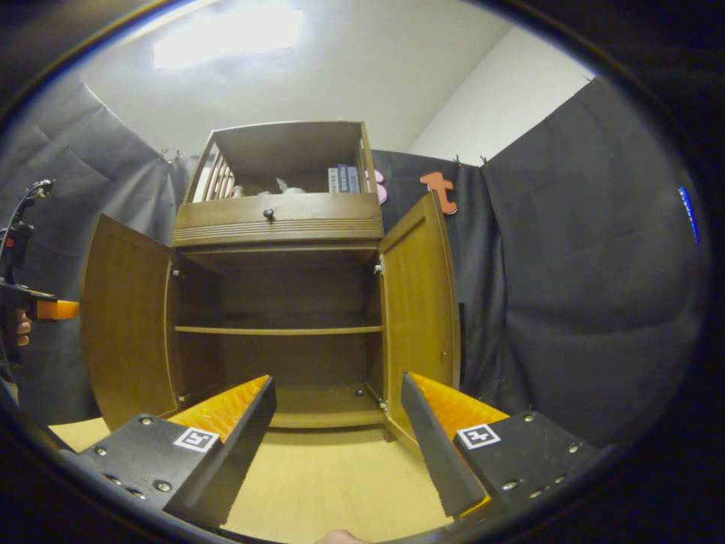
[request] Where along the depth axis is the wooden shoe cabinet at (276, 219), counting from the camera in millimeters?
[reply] 554
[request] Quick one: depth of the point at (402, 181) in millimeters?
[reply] 1238
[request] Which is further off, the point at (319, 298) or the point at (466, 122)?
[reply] point at (466, 122)
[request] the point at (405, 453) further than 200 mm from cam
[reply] yes
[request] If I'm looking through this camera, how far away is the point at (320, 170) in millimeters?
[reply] 1022
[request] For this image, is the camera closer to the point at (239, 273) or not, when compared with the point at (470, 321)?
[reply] yes
